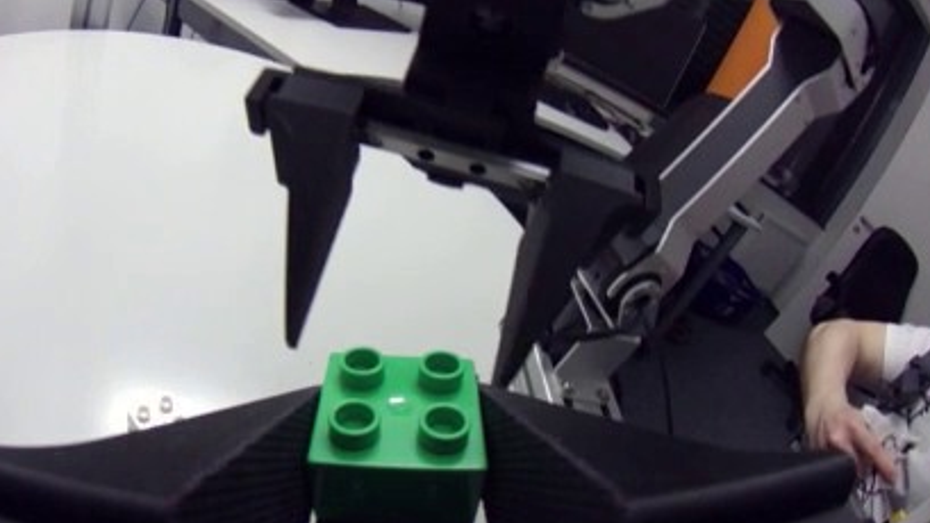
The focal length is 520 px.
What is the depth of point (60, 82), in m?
0.530
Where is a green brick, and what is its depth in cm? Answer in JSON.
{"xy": [396, 453], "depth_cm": 8.5}
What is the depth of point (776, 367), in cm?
216.7
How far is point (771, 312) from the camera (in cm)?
267.1
